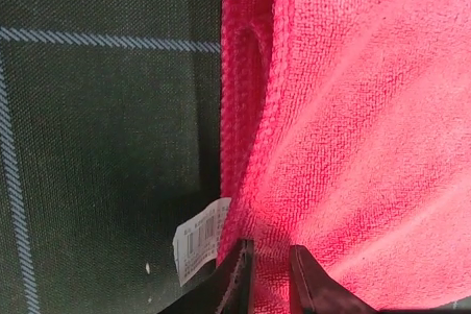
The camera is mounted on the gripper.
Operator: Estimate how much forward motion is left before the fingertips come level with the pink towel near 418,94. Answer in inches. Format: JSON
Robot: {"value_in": 1.9}
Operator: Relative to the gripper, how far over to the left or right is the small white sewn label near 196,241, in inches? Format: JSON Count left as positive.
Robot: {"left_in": 1.0}
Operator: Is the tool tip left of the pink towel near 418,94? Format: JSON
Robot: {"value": true}
